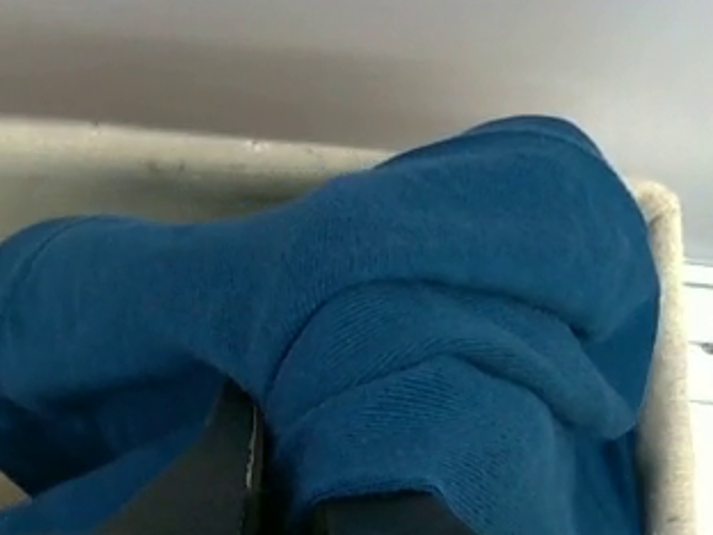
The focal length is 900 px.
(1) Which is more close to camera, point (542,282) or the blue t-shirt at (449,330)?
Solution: the blue t-shirt at (449,330)
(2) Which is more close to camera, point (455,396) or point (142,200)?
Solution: point (455,396)
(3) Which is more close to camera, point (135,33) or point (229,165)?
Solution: point (229,165)
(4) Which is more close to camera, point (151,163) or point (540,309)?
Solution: point (540,309)
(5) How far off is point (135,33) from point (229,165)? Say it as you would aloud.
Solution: three inches
